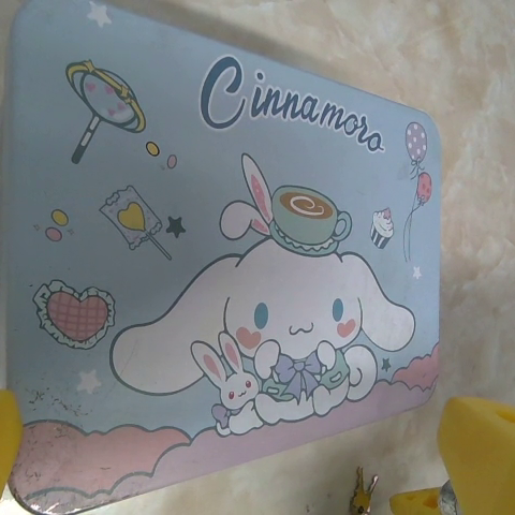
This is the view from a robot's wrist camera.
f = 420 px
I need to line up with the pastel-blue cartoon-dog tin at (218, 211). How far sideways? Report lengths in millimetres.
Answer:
4 mm left
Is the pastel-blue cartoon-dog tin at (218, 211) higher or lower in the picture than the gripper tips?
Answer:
higher
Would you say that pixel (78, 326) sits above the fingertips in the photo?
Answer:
yes
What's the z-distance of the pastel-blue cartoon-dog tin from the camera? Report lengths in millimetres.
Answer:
approximately 126 mm
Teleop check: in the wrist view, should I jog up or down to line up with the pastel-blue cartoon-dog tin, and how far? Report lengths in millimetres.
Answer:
30 mm up
